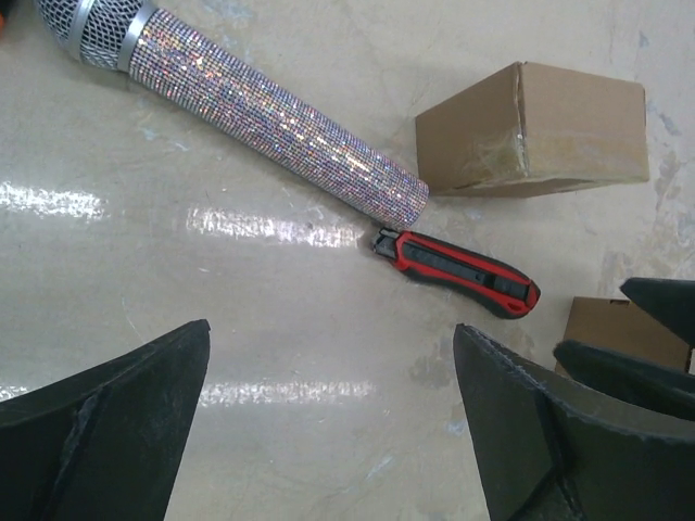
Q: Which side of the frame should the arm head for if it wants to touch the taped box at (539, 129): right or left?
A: right
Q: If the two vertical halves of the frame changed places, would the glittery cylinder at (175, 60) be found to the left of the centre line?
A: no
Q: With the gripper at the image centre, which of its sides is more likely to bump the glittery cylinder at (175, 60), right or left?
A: left
